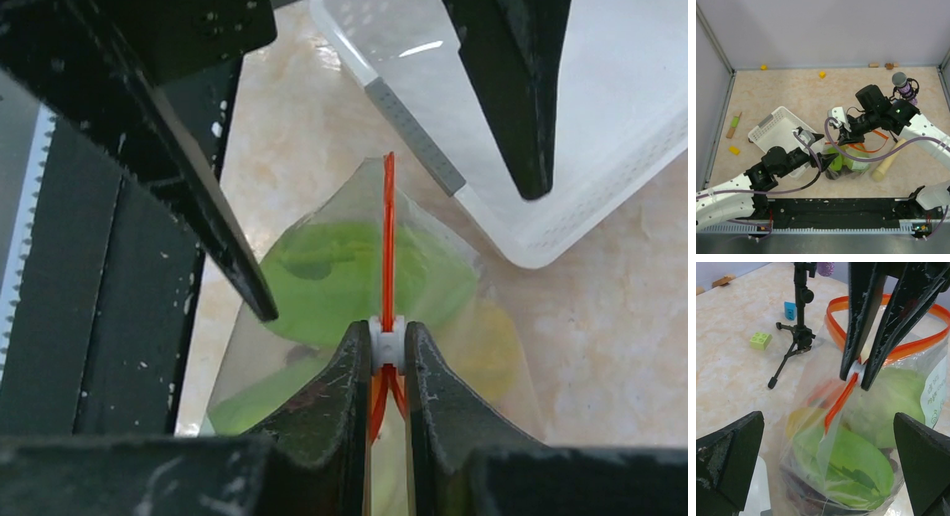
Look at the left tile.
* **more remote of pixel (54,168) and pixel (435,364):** Pixel (54,168).
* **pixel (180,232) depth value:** 39 centimeters.
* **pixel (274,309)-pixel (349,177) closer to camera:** Pixel (274,309).
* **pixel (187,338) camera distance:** 39 centimeters.
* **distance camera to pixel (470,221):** 38 centimeters.
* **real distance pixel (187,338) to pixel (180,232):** 7 centimeters.
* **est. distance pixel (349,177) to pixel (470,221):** 9 centimeters.
